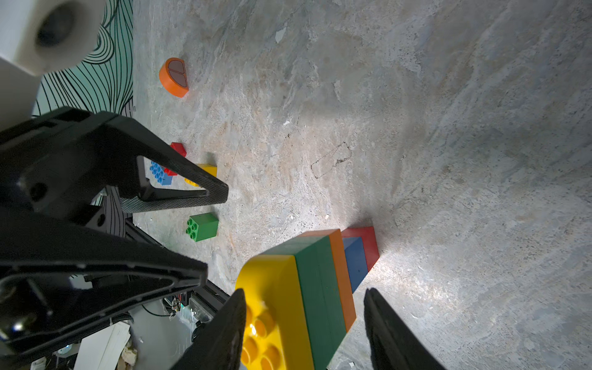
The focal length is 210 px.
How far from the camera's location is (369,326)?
0.089m

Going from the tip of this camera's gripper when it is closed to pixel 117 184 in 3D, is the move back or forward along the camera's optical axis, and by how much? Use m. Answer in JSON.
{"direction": "forward", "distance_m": 0.052}

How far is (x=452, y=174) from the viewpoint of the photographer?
0.608 feet

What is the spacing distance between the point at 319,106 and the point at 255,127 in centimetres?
11.4

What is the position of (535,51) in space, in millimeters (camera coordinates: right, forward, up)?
(174, 154, 91)

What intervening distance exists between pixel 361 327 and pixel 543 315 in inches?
5.99

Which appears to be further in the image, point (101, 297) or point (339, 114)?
point (339, 114)

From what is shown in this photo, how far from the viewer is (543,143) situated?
15.3 cm

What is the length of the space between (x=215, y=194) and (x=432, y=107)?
20.2 cm

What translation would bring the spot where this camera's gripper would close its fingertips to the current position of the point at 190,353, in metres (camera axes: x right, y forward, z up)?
(-0.034, -0.033, 0.003)

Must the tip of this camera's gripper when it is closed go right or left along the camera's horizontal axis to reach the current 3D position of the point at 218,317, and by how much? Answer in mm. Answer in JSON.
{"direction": "left", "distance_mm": 31}

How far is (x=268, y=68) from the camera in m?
0.302

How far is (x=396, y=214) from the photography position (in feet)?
0.697

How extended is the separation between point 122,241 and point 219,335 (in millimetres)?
58

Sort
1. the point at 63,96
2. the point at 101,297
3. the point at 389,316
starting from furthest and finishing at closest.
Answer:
the point at 63,96
the point at 101,297
the point at 389,316

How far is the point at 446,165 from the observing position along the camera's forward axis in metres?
0.187

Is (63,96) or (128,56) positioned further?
(128,56)

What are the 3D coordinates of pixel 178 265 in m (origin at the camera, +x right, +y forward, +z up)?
(-0.057, 0.097, -0.036)

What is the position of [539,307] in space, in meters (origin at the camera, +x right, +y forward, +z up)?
(0.181, 0.158, -0.089)

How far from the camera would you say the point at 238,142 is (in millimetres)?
344

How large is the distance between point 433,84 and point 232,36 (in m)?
0.313

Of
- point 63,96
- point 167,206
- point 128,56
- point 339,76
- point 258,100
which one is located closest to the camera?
point 167,206

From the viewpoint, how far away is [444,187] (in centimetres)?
18.9

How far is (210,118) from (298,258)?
13.89 inches

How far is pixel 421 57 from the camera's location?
0.638ft

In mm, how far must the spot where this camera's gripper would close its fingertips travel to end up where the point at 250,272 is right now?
31

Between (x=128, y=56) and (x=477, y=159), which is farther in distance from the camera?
(x=128, y=56)
